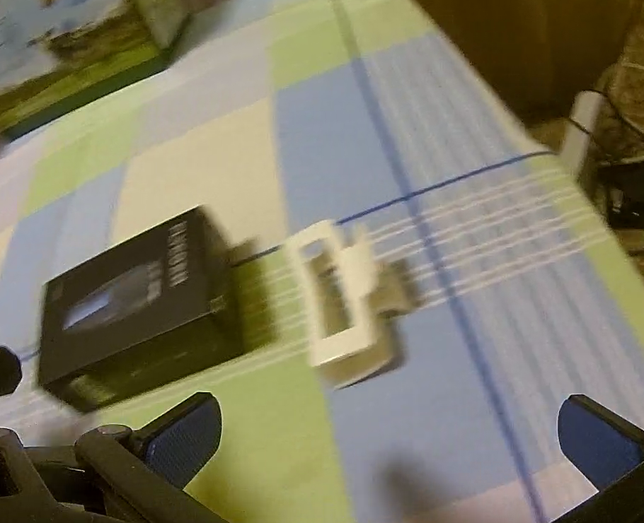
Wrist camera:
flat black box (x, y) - [144, 310]
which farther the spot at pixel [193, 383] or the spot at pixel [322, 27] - The spot at pixel [322, 27]
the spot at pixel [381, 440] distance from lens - 23 cm
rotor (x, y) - Not in the image
